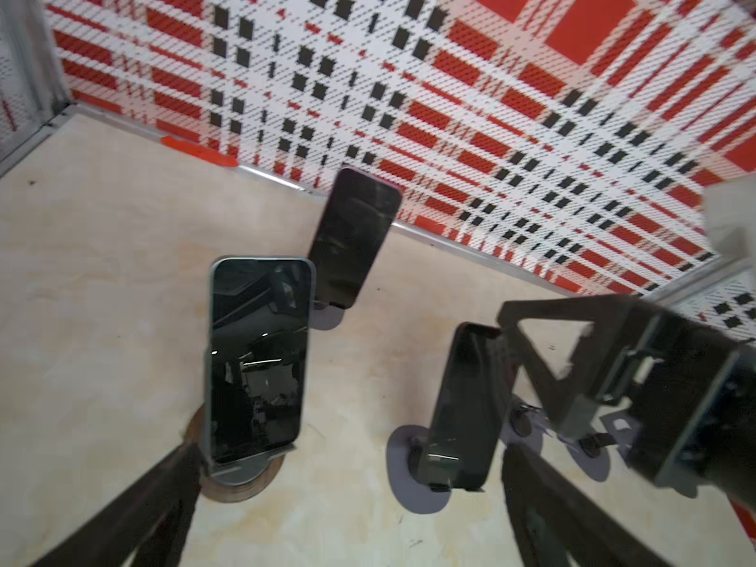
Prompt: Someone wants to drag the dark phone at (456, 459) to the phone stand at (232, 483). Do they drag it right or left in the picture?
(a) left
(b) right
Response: a

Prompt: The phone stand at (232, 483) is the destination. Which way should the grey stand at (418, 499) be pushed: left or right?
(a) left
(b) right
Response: a

